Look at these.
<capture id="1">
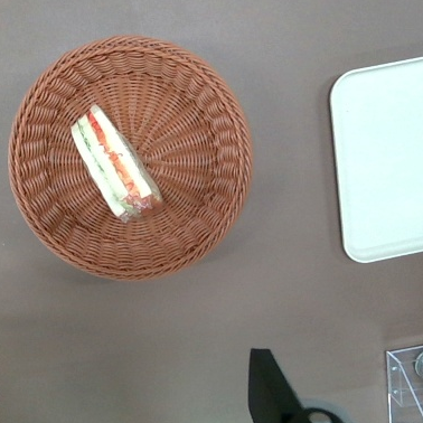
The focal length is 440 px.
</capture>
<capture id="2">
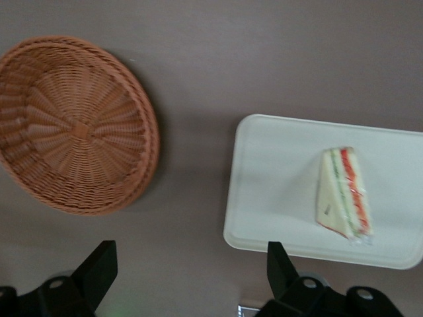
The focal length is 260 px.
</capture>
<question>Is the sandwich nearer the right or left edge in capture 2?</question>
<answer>Right</answer>
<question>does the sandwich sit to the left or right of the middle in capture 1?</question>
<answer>Left</answer>
